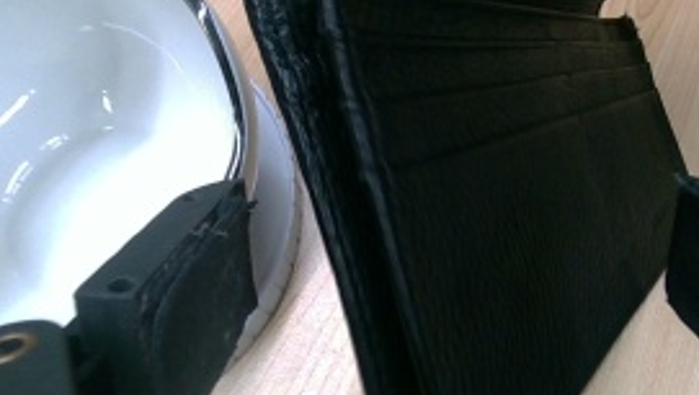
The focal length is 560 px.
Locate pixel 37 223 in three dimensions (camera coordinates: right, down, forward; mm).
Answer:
(-116, 9, 220)

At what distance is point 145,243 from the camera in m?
0.079

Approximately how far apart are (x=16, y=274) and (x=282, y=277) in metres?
0.094

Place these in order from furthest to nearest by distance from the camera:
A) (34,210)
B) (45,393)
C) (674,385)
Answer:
(34,210), (674,385), (45,393)

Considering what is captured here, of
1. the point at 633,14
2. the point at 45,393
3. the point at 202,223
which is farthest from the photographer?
the point at 633,14

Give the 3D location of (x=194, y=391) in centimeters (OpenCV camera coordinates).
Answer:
(-2.2, 2.7, 8.2)

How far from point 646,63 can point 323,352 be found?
179 mm

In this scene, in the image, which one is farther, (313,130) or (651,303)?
(651,303)

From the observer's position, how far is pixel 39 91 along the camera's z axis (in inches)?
8.50

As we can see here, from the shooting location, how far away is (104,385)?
7.0 centimetres

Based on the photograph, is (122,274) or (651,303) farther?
(651,303)

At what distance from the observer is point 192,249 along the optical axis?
0.266 ft

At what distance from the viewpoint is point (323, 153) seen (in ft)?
0.235

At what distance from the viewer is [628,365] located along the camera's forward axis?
198 millimetres

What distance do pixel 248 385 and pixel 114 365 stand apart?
0.145m

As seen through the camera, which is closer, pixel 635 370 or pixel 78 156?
pixel 635 370

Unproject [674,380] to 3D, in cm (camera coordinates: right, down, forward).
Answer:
(11.8, 6.7, 19.5)

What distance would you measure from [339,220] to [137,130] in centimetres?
17.9

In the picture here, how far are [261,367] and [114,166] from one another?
97mm

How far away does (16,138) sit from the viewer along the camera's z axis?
8.62 inches

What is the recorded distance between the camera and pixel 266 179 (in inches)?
8.80

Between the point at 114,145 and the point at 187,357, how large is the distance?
0.170 meters

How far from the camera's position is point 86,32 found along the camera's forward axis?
0.205 m
